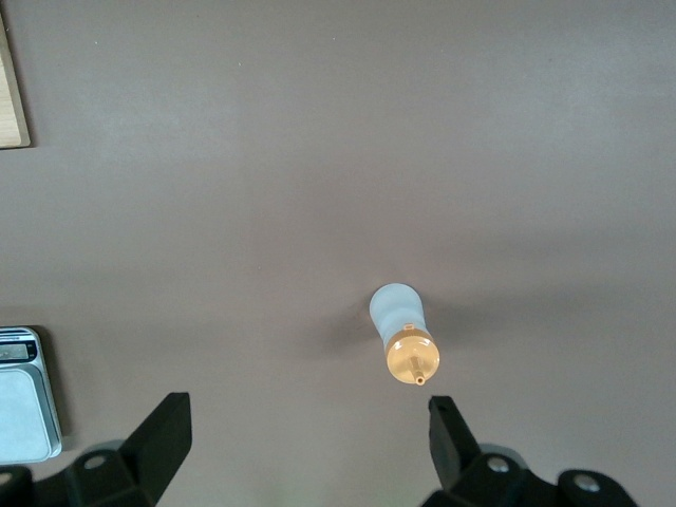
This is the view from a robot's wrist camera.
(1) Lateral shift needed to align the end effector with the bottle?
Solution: 8.4 cm right
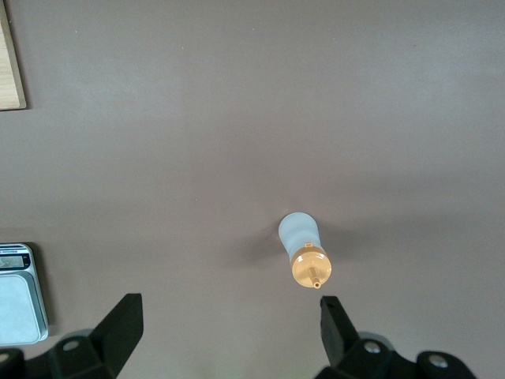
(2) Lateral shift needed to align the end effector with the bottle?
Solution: 8.3 cm right
